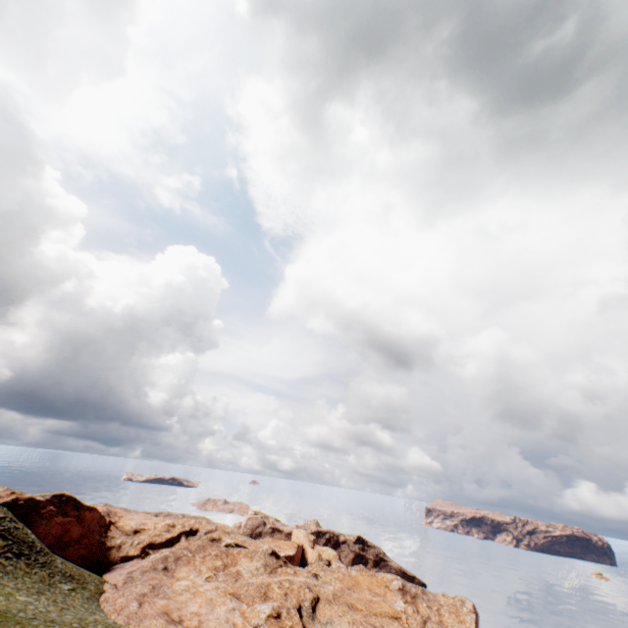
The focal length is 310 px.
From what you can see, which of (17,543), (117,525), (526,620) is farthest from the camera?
(526,620)

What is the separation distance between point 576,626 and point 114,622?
108192 mm

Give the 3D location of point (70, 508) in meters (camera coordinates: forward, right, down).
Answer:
(46.44, -36.06, 28.81)

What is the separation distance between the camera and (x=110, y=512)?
65.9m

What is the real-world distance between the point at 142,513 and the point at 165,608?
5610 centimetres

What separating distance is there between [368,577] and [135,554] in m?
39.1

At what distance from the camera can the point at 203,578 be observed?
4372cm

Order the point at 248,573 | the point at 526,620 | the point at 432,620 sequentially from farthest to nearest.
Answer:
the point at 526,620 > the point at 432,620 > the point at 248,573

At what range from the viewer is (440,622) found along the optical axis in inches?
2140

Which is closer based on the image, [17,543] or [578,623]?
[17,543]

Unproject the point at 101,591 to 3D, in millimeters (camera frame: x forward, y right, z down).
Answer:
(34000, -23003, 30016)

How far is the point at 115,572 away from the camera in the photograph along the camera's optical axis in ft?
146

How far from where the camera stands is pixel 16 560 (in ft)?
96.2

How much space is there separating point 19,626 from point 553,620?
373 feet

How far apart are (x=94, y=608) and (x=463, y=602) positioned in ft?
205

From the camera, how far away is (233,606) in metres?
34.9

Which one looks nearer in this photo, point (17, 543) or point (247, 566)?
point (17, 543)

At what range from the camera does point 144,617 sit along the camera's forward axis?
28375 mm

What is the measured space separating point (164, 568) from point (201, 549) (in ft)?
33.2

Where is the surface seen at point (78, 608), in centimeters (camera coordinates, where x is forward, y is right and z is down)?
(2741, -2060, 2574)

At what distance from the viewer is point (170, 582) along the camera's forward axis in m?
37.9

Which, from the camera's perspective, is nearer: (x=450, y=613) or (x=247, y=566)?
(x=247, y=566)

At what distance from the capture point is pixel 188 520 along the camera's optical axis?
72750 millimetres
